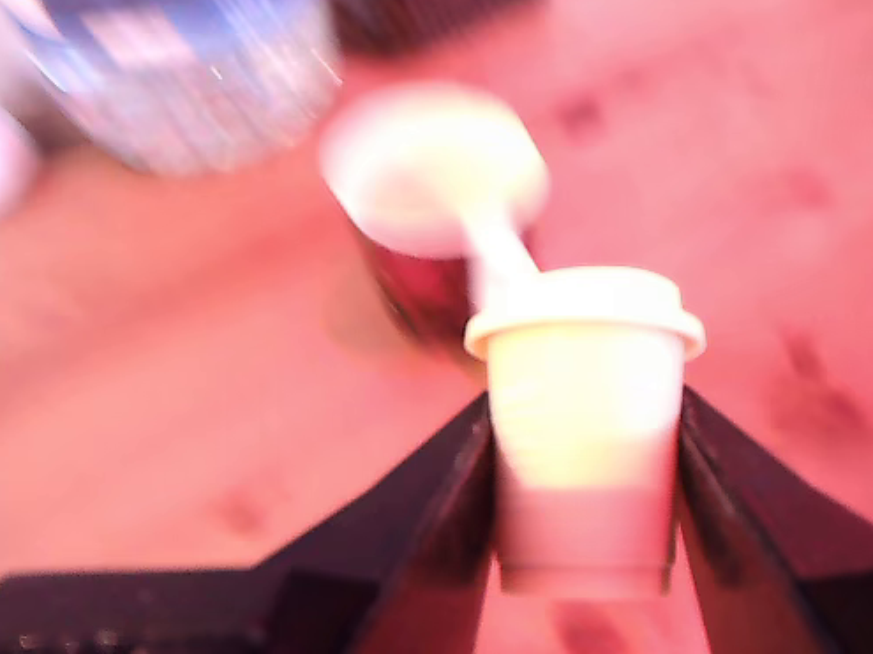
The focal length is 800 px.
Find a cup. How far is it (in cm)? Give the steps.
Pixel: (586, 346)
Edge pixels: (583, 267), (583, 596)
Apparent span = 596 - 267 = 329 px
Real span ≈ 4.2 cm
Depth = focal length * real span / apparent span = 800 * 4.2 / 329 = 10.2 cm
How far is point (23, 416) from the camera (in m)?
0.359
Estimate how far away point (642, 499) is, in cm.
10.5
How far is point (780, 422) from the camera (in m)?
0.347
